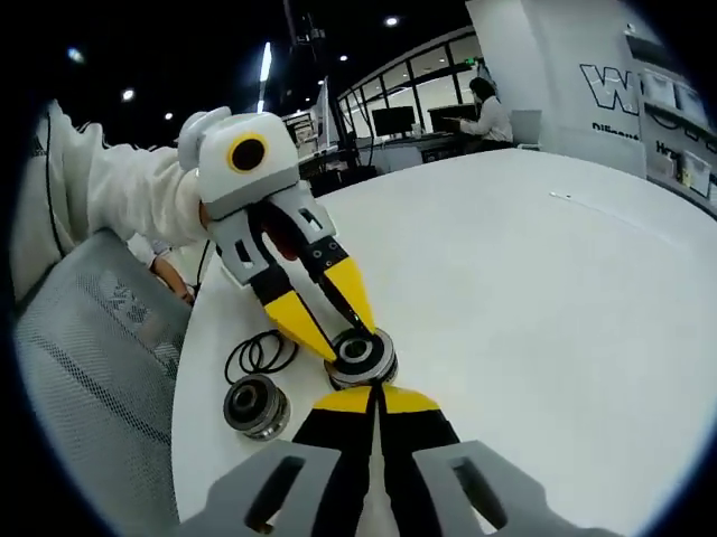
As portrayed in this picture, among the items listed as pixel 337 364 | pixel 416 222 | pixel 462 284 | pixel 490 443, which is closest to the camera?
pixel 490 443

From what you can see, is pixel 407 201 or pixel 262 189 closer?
pixel 262 189

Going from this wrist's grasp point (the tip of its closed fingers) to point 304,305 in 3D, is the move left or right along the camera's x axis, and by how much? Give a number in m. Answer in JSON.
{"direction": "left", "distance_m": 0.041}

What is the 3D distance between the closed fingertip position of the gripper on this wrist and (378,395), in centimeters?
1.7

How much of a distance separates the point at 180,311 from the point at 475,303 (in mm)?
359

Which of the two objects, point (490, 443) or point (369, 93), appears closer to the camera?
point (490, 443)

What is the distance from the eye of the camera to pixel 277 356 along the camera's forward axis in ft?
0.535

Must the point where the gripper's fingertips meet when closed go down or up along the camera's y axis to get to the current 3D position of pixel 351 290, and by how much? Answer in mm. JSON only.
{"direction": "up", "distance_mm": 53}

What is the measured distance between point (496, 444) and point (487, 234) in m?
0.214

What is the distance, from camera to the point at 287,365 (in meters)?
0.155

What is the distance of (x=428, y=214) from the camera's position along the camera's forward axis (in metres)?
0.322

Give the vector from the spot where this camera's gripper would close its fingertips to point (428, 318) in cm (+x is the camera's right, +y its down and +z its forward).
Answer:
(3.7, -3.2, 3.6)

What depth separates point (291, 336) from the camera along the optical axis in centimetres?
12.6

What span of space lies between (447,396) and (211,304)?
293 mm

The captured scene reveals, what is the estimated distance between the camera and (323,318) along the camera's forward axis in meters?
0.190

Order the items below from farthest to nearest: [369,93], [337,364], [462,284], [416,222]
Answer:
[369,93], [416,222], [462,284], [337,364]

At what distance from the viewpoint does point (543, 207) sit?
0.265m

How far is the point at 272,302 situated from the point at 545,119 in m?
2.413

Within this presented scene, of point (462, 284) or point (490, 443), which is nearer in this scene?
point (490, 443)

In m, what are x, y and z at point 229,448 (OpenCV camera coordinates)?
(-0.090, 0.110, 0.101)

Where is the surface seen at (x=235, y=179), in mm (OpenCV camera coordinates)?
(-88, -63, 129)

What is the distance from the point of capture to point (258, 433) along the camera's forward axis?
10.0cm

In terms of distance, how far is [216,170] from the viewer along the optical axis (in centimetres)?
11.6

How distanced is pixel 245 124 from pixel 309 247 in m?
0.093

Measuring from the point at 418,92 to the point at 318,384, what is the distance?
4516mm

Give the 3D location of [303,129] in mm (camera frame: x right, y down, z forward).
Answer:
(-1334, -2912, 3953)

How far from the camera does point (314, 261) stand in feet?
0.465
